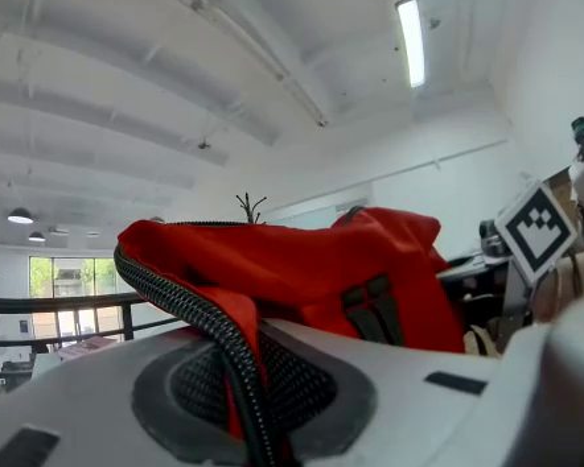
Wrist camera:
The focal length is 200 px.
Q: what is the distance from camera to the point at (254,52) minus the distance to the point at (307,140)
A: Roughly -2.03 metres.
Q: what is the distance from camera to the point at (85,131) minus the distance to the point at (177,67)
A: Roughly 0.28 metres.
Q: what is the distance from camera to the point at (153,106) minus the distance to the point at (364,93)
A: Roughly -0.59 metres.
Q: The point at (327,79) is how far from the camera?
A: I'd say 2.56 metres.
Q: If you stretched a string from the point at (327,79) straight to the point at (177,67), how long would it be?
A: Looks like 2.17 metres.
